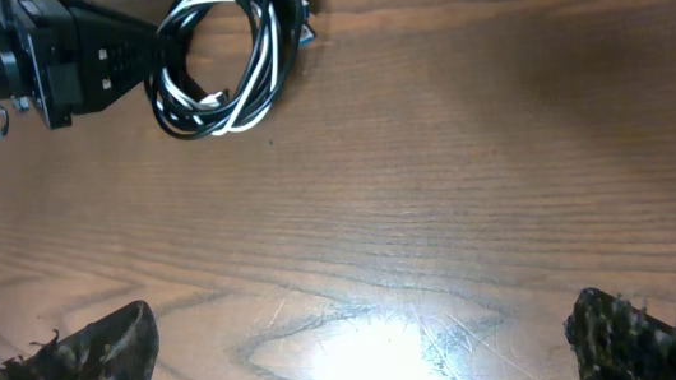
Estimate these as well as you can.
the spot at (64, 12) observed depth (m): 0.249
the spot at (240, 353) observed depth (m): 0.308
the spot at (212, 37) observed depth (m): 0.330
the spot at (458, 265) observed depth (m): 0.255
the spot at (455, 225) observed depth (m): 0.257
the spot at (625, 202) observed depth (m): 0.224
